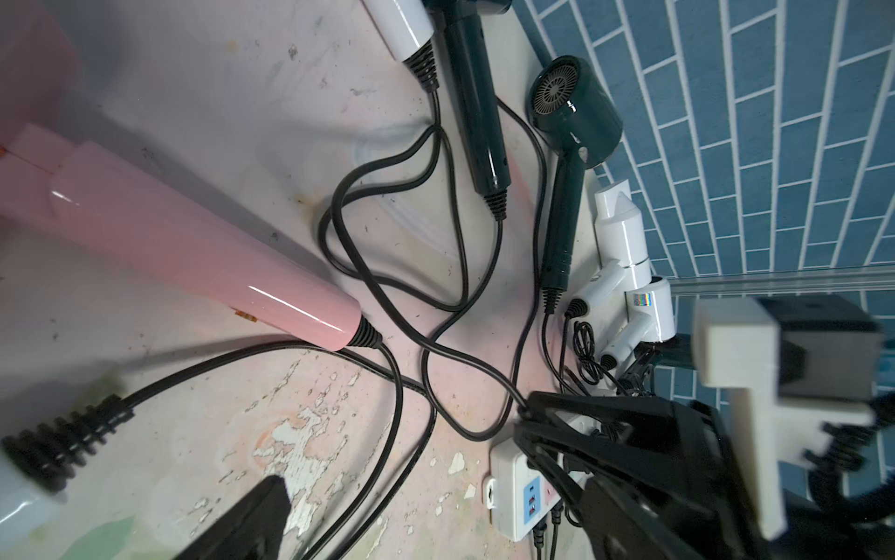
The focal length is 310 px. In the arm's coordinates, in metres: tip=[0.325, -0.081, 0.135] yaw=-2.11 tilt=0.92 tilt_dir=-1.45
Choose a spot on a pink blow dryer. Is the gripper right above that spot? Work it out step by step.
Pink blow dryer: pixel (193, 252)
Going straight down, the gripper lands at: (286, 402)
Gap right in the image ≈ -0.048 m
Gap up in the image ≈ 0.071 m
Image right, in the arm's axes = (cos(yaw), sin(yaw)) = (cos(-2.11), sin(-2.11)) = (-0.513, -0.858)
Image up, in the arm's axes = (-sin(yaw), cos(yaw)) = (0.858, -0.513)
Move = gap right * image right + gap up * image up = -0.048 * (-0.513, -0.858) + 0.071 * (0.858, -0.513) = (0.086, 0.005) m
Target = tip + move = (0.325, -0.081) + (0.086, 0.005) = (0.411, -0.076) m
Distance to move = sqrt(0.086^2 + 0.005^2) = 0.086 m
Lined up (within 0.02 m)? 0.086 >= 0.02, so no
